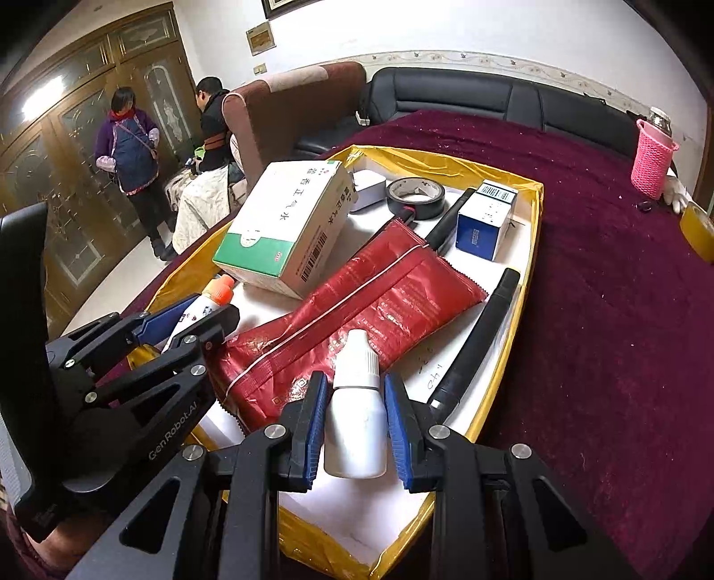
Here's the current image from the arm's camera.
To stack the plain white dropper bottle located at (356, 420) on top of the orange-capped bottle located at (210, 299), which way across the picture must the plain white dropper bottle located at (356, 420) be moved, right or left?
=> Left.
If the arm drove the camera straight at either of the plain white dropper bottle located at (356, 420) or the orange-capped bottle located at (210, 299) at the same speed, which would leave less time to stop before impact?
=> The plain white dropper bottle.
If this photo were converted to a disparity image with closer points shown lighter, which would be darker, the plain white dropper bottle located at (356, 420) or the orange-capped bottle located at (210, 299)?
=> The orange-capped bottle.
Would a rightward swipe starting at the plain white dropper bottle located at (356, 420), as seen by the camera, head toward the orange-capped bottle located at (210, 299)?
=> No.
